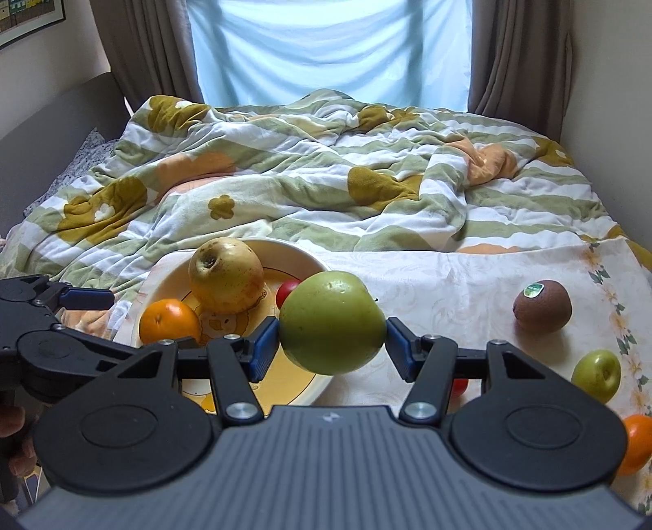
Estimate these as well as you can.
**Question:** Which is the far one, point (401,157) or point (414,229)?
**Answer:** point (401,157)

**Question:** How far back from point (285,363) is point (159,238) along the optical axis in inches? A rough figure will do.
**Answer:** 16 inches

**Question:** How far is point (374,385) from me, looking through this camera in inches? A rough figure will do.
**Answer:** 9 inches

